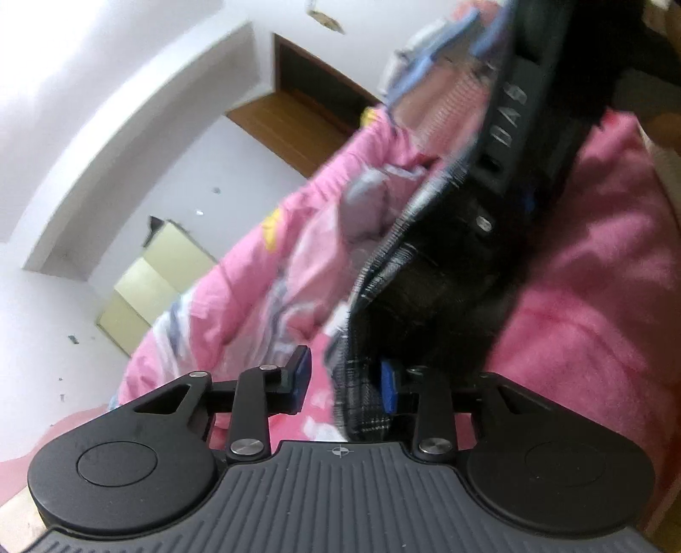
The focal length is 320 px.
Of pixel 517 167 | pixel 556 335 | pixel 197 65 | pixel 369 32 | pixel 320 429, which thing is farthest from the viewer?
pixel 197 65

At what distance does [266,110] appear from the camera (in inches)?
97.07

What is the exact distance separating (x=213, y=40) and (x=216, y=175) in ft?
4.010

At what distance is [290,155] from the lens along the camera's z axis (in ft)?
7.814

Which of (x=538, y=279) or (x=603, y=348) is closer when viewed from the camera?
(x=603, y=348)

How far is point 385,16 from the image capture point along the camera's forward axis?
1294 millimetres

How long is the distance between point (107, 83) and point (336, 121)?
6.824 ft

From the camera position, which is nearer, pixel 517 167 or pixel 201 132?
pixel 517 167

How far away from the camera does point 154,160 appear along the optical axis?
241.8 cm

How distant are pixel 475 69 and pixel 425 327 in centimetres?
48.0

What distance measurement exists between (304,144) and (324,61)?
0.746 m

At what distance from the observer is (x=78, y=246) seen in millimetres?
2263

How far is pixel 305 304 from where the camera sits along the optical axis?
0.618 m

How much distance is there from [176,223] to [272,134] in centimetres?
110.3

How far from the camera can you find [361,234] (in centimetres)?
68.4

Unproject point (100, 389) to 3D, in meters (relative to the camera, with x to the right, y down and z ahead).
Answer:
(-1.451, 0.673, 1.392)

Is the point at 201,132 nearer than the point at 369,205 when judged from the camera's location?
No

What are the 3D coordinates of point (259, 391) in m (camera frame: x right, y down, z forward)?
(-0.024, 0.033, 0.086)

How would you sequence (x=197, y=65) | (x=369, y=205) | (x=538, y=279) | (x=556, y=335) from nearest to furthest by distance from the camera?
(x=556, y=335), (x=538, y=279), (x=369, y=205), (x=197, y=65)

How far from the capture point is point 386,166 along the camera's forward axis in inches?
32.49

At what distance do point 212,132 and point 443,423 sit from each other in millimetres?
3118

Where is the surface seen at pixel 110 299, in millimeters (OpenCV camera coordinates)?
(-1791, 170, 1954)

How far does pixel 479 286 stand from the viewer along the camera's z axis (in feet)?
0.479
